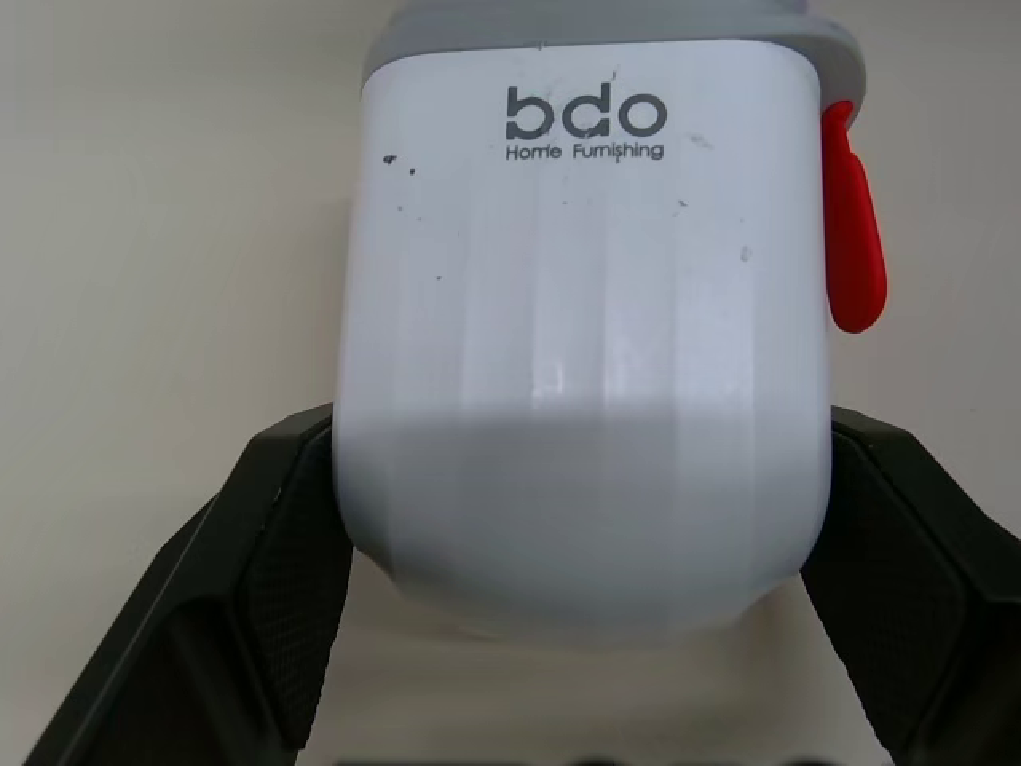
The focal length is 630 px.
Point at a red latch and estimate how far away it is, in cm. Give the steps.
Location: (852, 225)
Edges: (845, 100), (860, 333)
Span in the image = √((860 − 845)² + (333 − 100)²) = 233 px
Actual span ≈ 3.2 cm
Distance = focal length × actual span / span in the image = 630 × 3.2 / 233 = 8.7 cm
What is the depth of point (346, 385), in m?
0.076
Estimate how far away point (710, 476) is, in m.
0.067
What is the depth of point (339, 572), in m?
0.084
